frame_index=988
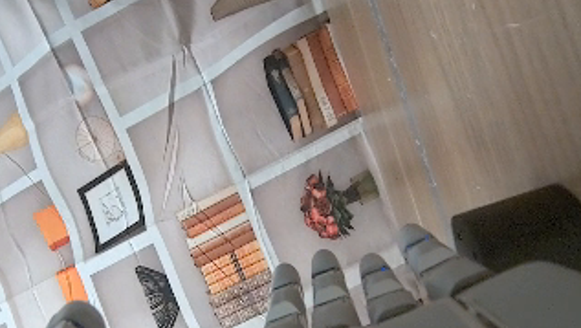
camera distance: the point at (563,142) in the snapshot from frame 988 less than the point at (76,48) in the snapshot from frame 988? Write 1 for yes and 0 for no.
1

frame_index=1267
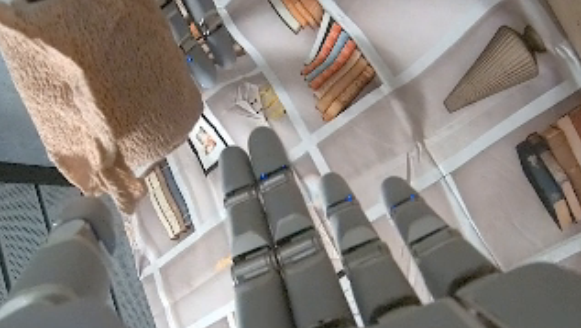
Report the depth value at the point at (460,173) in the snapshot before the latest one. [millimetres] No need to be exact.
267 millimetres

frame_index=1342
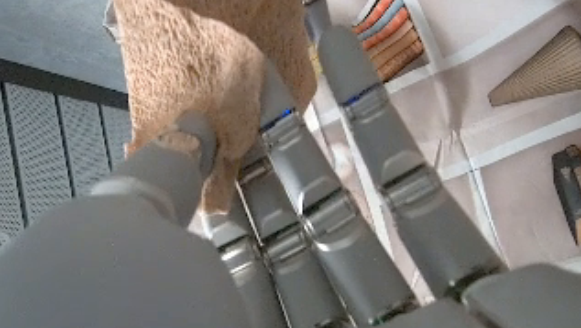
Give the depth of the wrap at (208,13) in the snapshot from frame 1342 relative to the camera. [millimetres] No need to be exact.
140 millimetres

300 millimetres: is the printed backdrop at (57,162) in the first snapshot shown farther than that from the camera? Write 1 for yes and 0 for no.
1

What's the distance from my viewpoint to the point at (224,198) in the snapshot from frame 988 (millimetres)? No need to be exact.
623 millimetres

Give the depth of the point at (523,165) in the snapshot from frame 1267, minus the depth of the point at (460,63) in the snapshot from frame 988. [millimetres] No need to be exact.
365 millimetres

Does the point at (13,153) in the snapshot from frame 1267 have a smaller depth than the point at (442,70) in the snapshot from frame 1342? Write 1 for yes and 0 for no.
0

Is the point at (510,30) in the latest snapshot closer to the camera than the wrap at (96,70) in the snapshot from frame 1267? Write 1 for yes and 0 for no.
0

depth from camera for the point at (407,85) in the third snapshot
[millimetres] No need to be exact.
681 millimetres

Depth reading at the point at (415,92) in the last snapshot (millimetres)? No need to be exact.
676 millimetres

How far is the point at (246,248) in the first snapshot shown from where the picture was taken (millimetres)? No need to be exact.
614 millimetres

